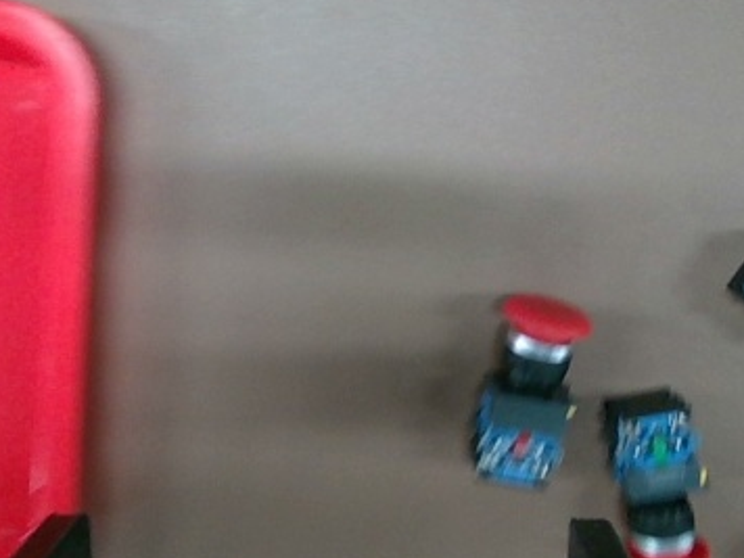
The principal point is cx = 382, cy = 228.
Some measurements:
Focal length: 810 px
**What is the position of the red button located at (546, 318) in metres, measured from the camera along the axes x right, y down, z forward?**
(0.069, 0.038, 0.341)

